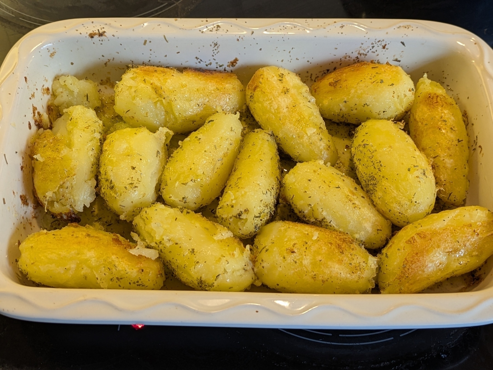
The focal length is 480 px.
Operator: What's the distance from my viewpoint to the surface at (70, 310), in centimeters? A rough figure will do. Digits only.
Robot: 25
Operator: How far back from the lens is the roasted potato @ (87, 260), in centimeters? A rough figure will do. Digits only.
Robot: 27
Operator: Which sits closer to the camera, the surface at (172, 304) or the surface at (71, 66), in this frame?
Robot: surface at (172, 304)
